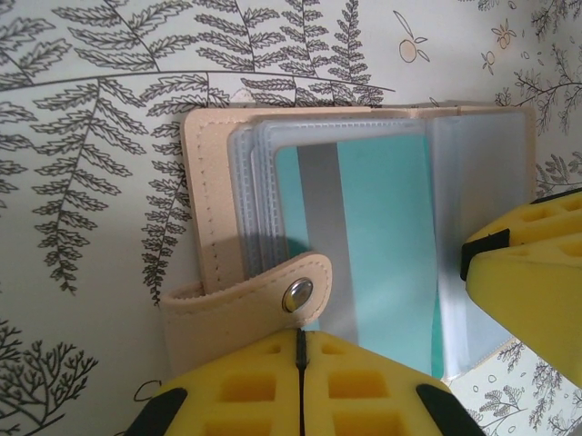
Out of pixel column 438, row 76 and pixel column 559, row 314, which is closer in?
pixel column 559, row 314
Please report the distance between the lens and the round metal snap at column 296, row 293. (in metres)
0.088
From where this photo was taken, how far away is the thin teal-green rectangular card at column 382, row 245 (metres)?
0.108
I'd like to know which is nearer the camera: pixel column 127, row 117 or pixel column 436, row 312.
pixel column 127, row 117
